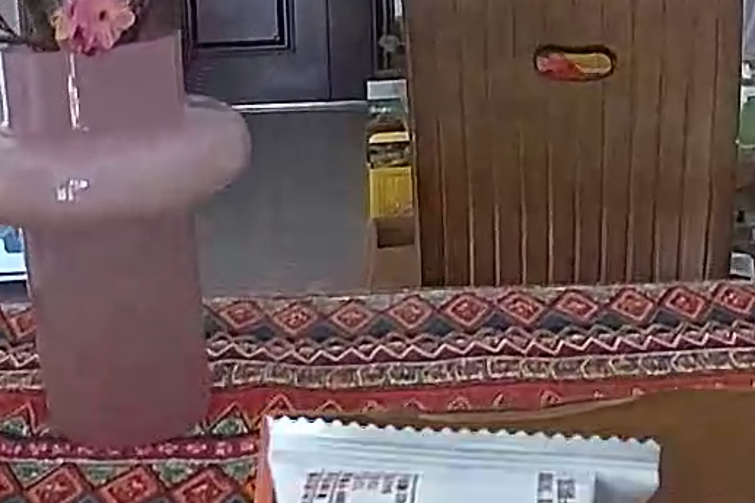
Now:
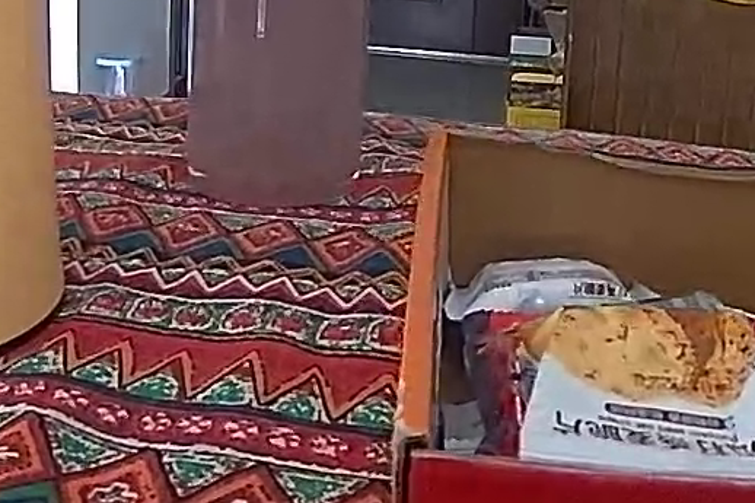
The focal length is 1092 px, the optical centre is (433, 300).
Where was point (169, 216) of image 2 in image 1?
[37, 474]
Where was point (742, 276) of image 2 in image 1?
hidden
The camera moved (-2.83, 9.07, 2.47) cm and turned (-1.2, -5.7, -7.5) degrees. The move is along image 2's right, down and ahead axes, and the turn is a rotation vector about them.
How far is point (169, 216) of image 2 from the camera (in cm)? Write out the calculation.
Same point in image 1: (37, 474)
Lens distortion: too large to triangulate
Depth by eye ≈ 49.8 cm
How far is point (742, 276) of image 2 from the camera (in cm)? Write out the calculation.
Same point in image 1: hidden, so can't triangulate
Depth by eye ≈ 41.4 cm
